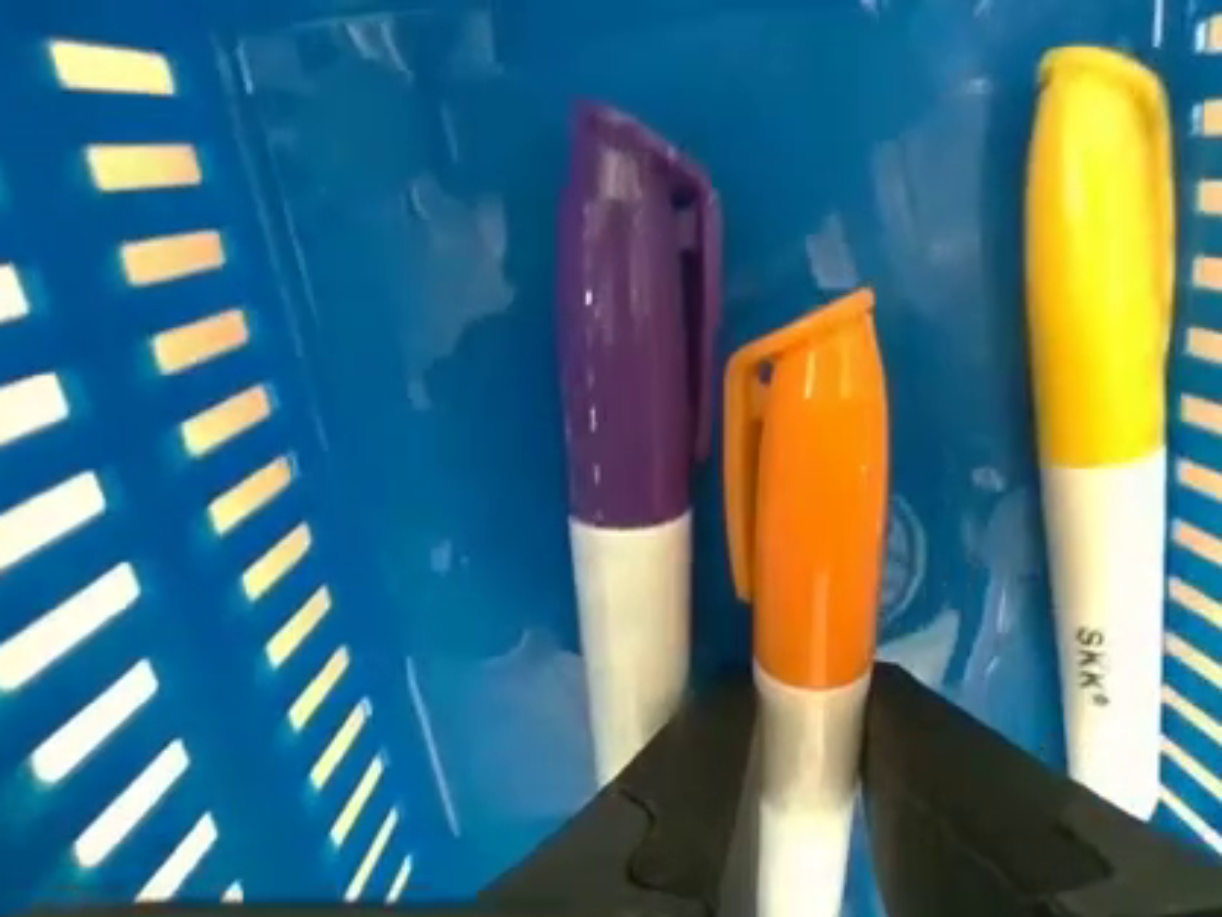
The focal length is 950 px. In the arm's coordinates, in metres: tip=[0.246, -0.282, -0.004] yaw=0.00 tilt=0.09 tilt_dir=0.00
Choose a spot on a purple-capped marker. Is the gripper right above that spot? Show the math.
Purple-capped marker: at (628, 440)
Going straight down, the gripper lands at: (806, 694)
Offset right in the picture ≈ -0.020 m
Offset up in the picture ≈ 0.032 m
Picture right, in the arm's axes = (cos(yaw), sin(yaw)) = (cos(0.00), sin(0.00)) = (1.000, 0.000)
Picture up, in the arm's axes = (-sin(yaw), cos(yaw)) = (0.000, 1.000)
Move = offset right × picture right + offset up × picture up = -0.020 × (1.000, 0.000) + 0.032 × (0.000, 1.000) = (-0.020, 0.032) m
New position = tip + move = (0.246, -0.282) + (-0.020, 0.032) = (0.226, -0.250) m
Distance to move = √((-0.020)² + 0.032²) = 0.038 m
Lined up (within 0.02 m)? 0.038 ≥ 0.02, so no
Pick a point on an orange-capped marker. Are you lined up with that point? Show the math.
Orange-capped marker: at (807, 558)
Going straight down, the gripper lands at: (806, 694)
Offset right in the picture ≈ -0.004 m
Offset up in the picture ≈ 0.023 m
Picture right, in the arm's axes = (cos(yaw), sin(yaw)) = (cos(0.00), sin(0.00)) = (1.000, 0.000)
Picture up, in the arm's axes = (-sin(yaw), cos(yaw)) = (0.000, 1.000)
Move = offset right × picture right + offset up × picture up = -0.004 × (1.000, 0.000) + 0.023 × (0.000, 1.000) = (-0.004, 0.023) m
New position = tip + move = (0.246, -0.282) + (-0.004, 0.023) = (0.242, -0.259) m
Distance to move = √((-0.004)² + 0.023²) = 0.023 m
Lined up (within 0.02 m)? 0.023 ≥ 0.02, so no
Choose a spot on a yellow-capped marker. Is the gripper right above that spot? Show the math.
Yellow-capped marker: at (1097, 382)
Going straight down, the gripper lands at: (806, 694)
Offset right in the picture ≈ 0.026 m
Offset up in the picture ≈ 0.037 m
Picture right, in the arm's axes = (cos(yaw), sin(yaw)) = (cos(0.00), sin(0.00)) = (1.000, 0.000)
Picture up, in the arm's axes = (-sin(yaw), cos(yaw)) = (0.000, 1.000)
Move = offset right × picture right + offset up × picture up = 0.026 × (1.000, 0.000) + 0.037 × (0.000, 1.000) = (0.026, 0.037) m
New position = tip + move = (0.246, -0.282) + (0.026, 0.037) = (0.272, -0.245) m
Distance to move = √(0.026² + 0.037²) = 0.045 m
Lined up (within 0.02 m)? 0.045 ≥ 0.02, so no
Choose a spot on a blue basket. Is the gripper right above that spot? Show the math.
Blue basket: at (124, 440)
Going straight down, the gripper lands at: (806, 694)
Offset right in the picture ≈ -0.057 m
Offset up in the picture ≈ 0.037 m
Picture right, in the arm's axes = (cos(yaw), sin(yaw)) = (cos(0.00), sin(0.00)) = (1.000, 0.000)
Picture up, in the arm's axes = (-sin(yaw), cos(yaw)) = (0.000, 1.000)
Move = offset right × picture right + offset up × picture up = -0.057 × (1.000, 0.000) + 0.037 × (0.000, 1.000) = (-0.057, 0.037) m
New position = tip + move = (0.246, -0.282) + (-0.057, 0.037) = (0.189, -0.245) m
Distance to move = √((-0.057)² + 0.037²) = 0.068 m
Lined up (within 0.02 m)? 0.068 ≥ 0.02, so no
